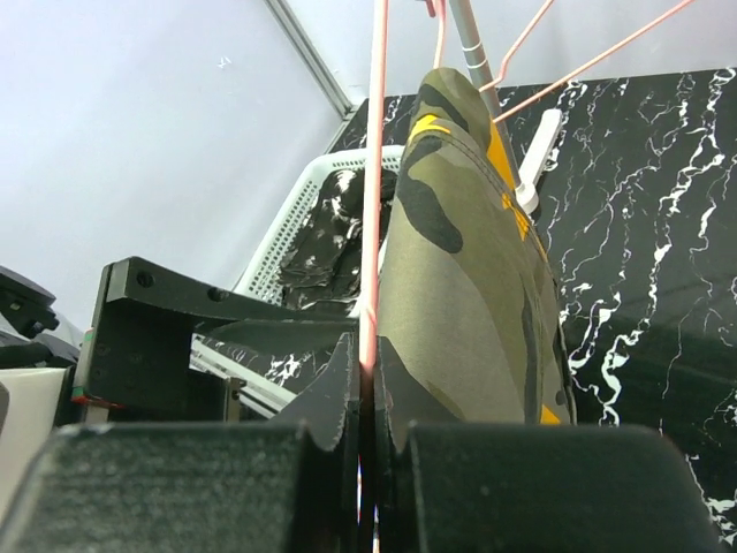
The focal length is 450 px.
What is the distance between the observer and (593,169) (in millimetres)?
680

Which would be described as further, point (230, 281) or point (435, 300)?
point (230, 281)

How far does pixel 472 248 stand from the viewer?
0.234m

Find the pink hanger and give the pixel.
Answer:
(374, 173)

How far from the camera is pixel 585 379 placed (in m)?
0.524

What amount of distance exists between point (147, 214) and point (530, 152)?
2.315 ft

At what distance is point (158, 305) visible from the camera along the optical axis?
191mm

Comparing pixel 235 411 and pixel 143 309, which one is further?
pixel 235 411

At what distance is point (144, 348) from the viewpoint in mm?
197

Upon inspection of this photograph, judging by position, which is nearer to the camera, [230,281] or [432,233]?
[432,233]

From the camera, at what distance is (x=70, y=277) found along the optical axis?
0.786 metres

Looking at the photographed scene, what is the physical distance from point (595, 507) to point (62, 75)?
926 mm

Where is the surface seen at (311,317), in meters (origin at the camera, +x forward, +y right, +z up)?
(0.222, -0.030, -0.018)

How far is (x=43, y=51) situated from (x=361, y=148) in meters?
0.581

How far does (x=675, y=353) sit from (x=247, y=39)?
3.109 ft

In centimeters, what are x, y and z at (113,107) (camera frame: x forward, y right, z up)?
(78.1, -45.5, 30.4)

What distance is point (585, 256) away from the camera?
1.997ft

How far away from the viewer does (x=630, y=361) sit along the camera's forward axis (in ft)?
1.680
